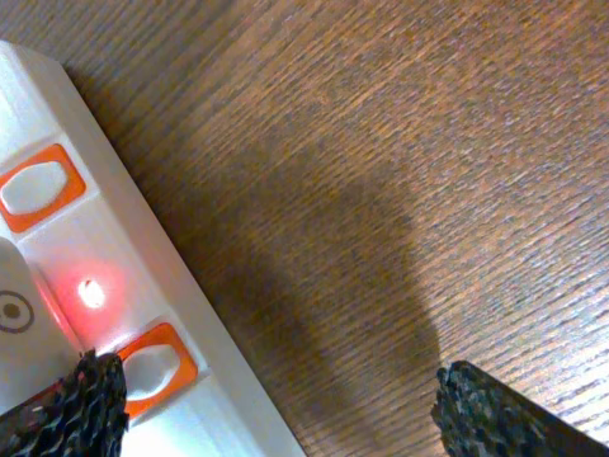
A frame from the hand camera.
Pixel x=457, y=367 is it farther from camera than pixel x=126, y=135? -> no
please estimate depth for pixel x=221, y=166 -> 117 millimetres
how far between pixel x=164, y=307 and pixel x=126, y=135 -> 57 millimetres
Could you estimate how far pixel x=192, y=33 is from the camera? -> 116 millimetres
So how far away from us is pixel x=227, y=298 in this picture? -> 119 millimetres
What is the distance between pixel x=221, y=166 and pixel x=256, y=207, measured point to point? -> 16 millimetres
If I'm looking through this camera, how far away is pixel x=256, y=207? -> 115 millimetres
